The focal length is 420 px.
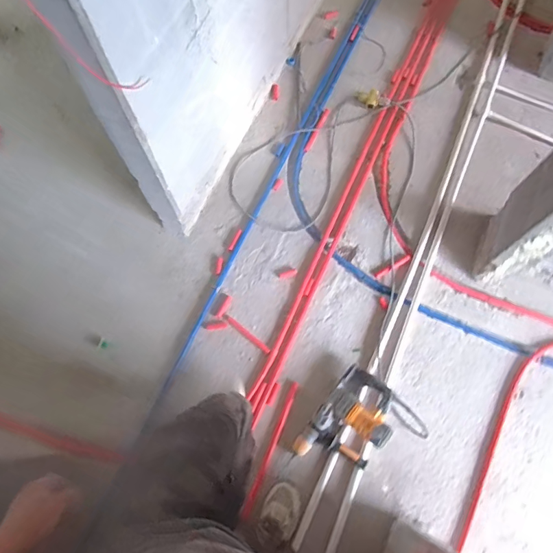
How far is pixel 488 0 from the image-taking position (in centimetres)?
212.6

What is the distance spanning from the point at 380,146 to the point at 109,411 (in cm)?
151.1

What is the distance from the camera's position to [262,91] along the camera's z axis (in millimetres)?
1868

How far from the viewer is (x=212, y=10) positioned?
1.21 metres

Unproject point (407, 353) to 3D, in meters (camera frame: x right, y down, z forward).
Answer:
(0.478, 0.278, 1.535)

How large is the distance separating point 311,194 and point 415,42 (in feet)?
3.24

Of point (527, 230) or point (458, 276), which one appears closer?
point (527, 230)

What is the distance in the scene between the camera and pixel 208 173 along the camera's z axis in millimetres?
1678

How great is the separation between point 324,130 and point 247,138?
1.121ft

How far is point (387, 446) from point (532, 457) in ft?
1.61

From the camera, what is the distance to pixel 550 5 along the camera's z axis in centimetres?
206.2

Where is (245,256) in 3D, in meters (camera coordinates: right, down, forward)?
(-0.118, -0.079, 1.637)

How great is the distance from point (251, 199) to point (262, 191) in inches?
2.28

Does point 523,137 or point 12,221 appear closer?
point 523,137

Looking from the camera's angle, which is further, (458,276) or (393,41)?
(393,41)

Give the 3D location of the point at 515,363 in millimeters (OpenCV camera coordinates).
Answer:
(851, 309, 1502)

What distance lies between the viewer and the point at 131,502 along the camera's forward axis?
59.0 centimetres

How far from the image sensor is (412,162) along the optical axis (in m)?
1.82

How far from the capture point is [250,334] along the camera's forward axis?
154.7 centimetres

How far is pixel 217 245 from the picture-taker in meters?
1.63

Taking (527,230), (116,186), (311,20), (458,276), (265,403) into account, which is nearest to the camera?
(527,230)

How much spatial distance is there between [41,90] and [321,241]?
4.557 ft

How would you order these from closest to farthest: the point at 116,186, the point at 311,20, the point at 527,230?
1. the point at 527,230
2. the point at 116,186
3. the point at 311,20
